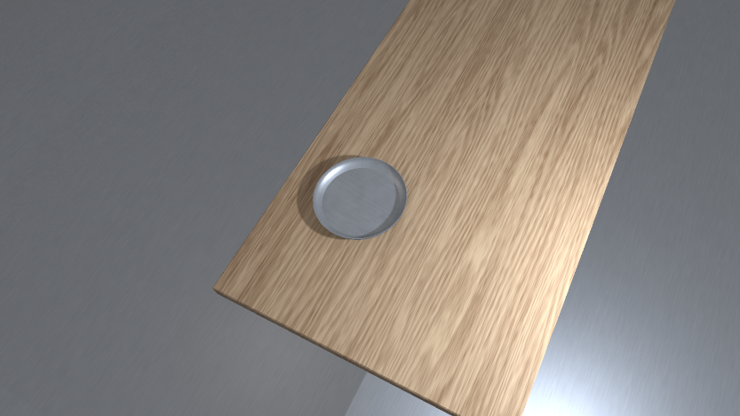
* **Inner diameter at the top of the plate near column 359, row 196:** 6.5 in
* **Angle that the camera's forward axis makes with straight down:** 30 deg
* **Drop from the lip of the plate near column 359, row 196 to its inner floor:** 0.6 in
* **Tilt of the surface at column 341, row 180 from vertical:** 89 deg
